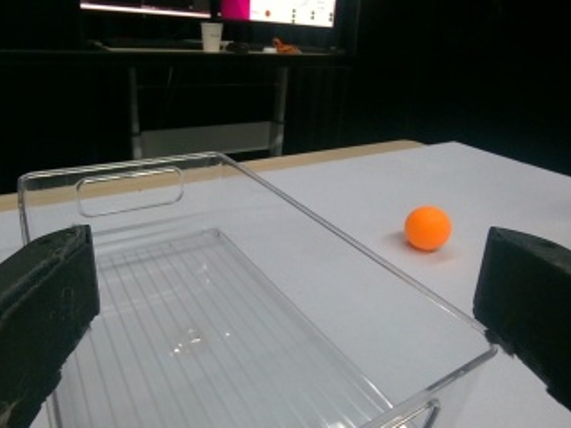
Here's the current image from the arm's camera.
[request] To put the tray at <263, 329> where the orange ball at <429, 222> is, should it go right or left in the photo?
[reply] right
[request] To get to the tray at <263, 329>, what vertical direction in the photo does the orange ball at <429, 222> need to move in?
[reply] down
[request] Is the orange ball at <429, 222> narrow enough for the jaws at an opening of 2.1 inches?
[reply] Yes.
